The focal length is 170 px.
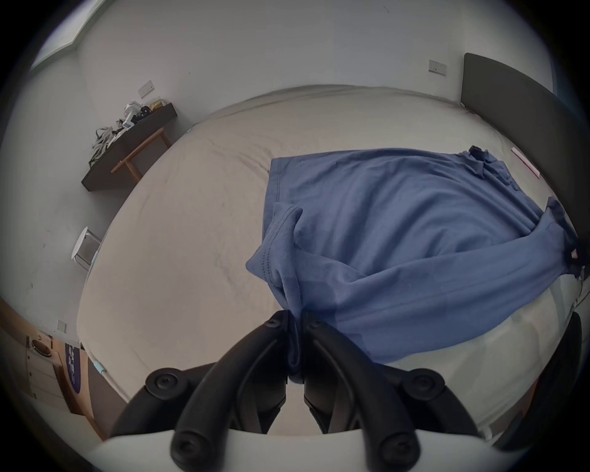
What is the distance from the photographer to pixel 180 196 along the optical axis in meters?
0.36

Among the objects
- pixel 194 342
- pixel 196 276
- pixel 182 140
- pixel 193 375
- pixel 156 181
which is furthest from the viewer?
pixel 182 140

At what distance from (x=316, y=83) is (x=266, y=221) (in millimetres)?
1170

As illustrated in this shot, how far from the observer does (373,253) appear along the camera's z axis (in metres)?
0.17

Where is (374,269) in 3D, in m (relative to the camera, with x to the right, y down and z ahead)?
(0.081, 0.033, 0.163)

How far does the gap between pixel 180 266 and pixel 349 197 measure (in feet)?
0.90

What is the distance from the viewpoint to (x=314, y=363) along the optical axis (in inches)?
2.82

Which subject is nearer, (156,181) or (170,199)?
(170,199)

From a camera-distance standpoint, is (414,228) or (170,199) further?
(170,199)

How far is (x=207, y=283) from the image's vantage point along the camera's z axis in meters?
0.21

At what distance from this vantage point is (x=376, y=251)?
173 millimetres

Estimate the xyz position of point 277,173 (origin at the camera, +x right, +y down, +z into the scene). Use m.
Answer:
(-0.033, -0.119, 0.316)

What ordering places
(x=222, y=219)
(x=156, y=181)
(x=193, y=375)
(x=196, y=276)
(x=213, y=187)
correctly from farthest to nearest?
(x=156, y=181) → (x=213, y=187) → (x=222, y=219) → (x=196, y=276) → (x=193, y=375)

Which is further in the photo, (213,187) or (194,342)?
(213,187)

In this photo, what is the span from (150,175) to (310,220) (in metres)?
0.73

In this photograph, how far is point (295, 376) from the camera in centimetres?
8.2

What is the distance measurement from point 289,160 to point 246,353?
341mm

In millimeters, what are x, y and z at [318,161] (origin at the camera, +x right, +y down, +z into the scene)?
(44, -141, 306)

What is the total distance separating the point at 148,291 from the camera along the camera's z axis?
0.718 feet

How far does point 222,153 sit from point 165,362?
505 millimetres

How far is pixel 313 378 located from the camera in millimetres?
72

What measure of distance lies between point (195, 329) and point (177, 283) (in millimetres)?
81

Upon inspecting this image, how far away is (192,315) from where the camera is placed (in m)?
0.19
